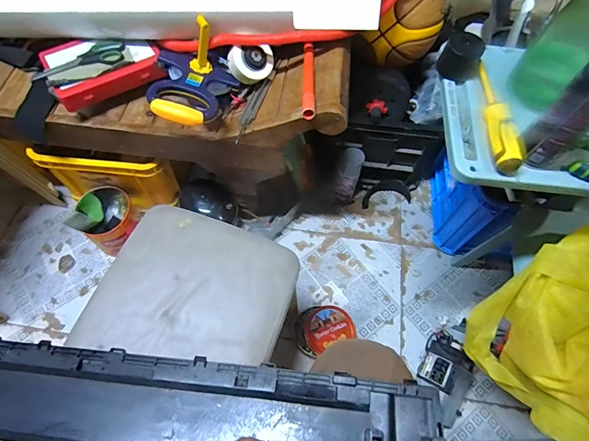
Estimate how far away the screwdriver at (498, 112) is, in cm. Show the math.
Opposite edges: (480, 62), (515, 172)
Physical size across the line of sight ~ 15.3 cm
Size in the image = sqrt((515 - 480)**2 + (172 - 62)**2) = 115 px
Focal length ~ 370 px
Depth = focal length * physical size / size in the image = 370 * 15.3 / 115 = 49.2 cm
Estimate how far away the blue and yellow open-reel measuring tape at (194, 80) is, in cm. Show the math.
Opposite edges: (201, 15), (185, 125)
Physical size across the line of sight ~ 22.3 cm
Size in the image = sqrt((201 - 185)**2 + (125 - 15)**2) = 111 px
Depth = focal length * physical size / size in the image = 370 * 22.3 / 111 = 74.3 cm
